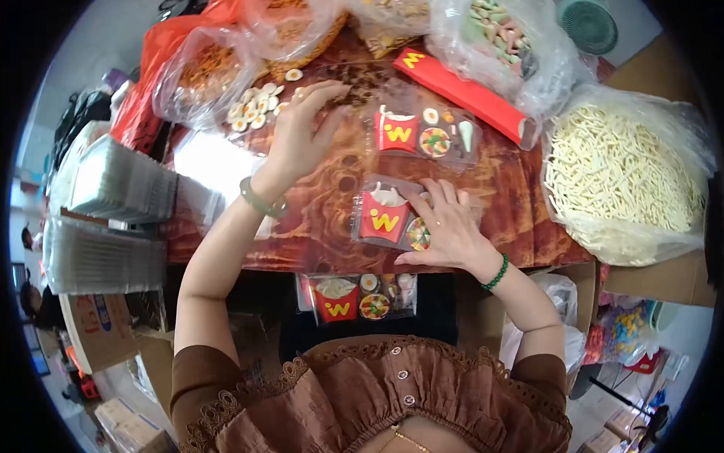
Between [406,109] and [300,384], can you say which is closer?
[300,384]

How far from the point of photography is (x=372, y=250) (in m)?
0.386

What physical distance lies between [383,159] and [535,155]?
335 mm

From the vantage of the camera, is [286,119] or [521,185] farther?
[521,185]

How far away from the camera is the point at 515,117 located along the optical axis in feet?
1.313

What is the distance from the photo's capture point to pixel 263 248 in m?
0.401

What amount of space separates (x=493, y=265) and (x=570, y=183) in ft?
1.012

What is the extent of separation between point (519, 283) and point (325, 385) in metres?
0.289

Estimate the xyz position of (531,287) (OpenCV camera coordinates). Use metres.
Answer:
(0.254, 0.090, 0.272)

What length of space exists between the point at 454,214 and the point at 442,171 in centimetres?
8.7

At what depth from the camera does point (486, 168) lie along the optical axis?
0.386 m

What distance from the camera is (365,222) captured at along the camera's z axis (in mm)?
367

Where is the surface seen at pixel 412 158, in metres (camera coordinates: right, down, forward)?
(0.087, -0.119, 0.390)

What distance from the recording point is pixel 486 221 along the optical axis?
1.277 feet

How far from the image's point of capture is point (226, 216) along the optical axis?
24.3 centimetres

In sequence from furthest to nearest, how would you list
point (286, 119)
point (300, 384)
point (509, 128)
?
point (509, 128), point (286, 119), point (300, 384)

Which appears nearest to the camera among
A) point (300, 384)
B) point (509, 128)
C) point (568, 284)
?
point (300, 384)

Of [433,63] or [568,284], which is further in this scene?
[568,284]

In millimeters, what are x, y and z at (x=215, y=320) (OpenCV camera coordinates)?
(-194, 121, 243)

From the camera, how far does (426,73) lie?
376 mm

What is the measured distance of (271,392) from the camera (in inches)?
6.54

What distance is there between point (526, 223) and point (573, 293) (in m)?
0.439

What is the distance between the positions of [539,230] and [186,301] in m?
0.611
